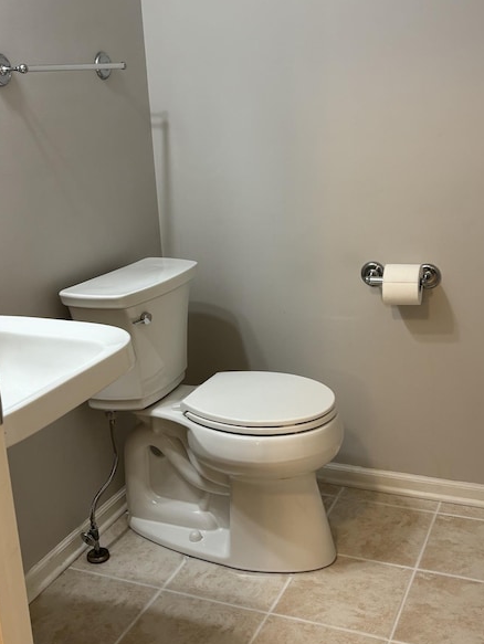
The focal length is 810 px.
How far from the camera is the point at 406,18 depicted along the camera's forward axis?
2.21 metres

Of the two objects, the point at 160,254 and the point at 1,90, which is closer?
the point at 1,90

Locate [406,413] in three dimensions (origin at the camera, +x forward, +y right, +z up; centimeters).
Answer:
(252, 51, -28)

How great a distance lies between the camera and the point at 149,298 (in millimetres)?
2165

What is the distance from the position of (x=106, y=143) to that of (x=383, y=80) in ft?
2.71

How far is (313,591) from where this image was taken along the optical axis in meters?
2.14

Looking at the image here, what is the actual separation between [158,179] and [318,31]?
2.30 feet

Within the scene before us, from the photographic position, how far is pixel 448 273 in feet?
7.70

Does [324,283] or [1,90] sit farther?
[324,283]

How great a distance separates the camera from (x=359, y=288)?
97.0 inches

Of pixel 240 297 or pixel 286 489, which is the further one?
pixel 240 297

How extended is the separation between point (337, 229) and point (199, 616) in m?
1.17

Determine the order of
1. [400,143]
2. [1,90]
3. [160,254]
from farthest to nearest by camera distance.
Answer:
[160,254] > [400,143] > [1,90]

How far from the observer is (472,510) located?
2.47m

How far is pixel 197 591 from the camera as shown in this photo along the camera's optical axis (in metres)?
2.17

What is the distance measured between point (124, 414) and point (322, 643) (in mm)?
971

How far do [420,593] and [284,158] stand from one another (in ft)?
4.25

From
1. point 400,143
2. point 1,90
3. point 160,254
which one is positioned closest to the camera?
point 1,90

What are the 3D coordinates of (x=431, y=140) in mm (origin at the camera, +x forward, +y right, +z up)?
(2267, 536, 512)

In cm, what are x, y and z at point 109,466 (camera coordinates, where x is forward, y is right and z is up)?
(250, -41, -45)

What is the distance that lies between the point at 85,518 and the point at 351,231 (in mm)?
1163

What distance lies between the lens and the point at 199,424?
2.17 meters

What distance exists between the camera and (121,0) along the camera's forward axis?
2.40 m
